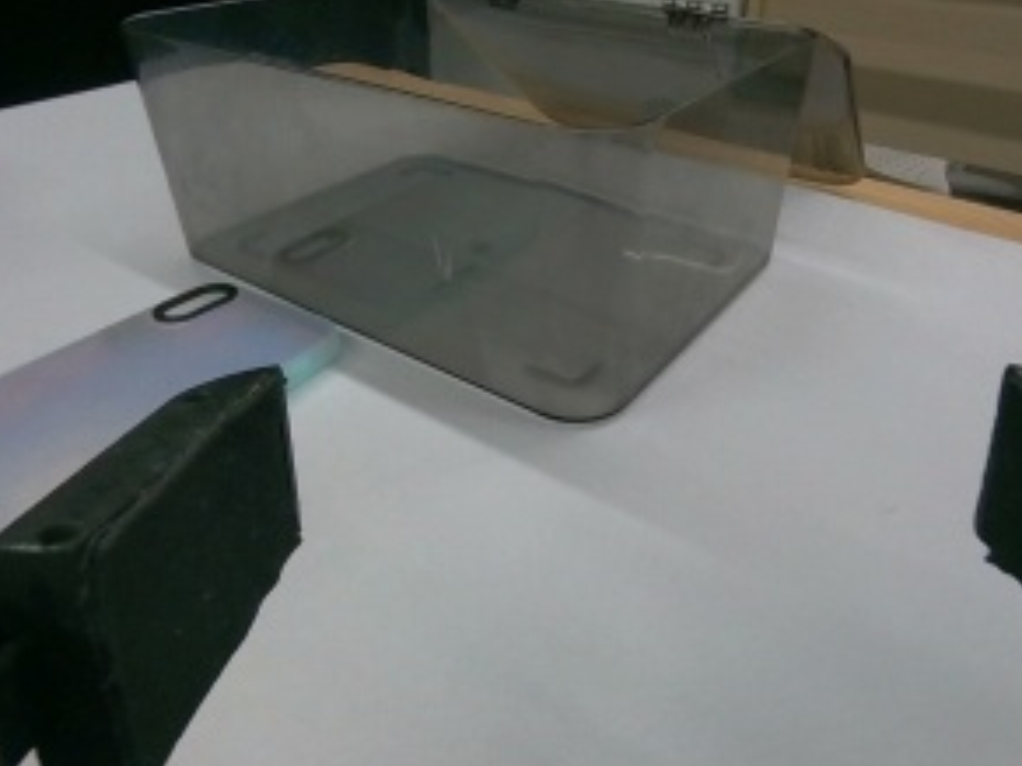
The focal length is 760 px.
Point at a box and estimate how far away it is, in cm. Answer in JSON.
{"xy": [477, 183], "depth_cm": 21.8}
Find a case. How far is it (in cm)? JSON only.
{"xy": [54, 431], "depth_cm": 24.0}
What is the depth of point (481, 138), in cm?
21.0
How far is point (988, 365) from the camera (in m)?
0.28
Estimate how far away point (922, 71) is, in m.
1.28
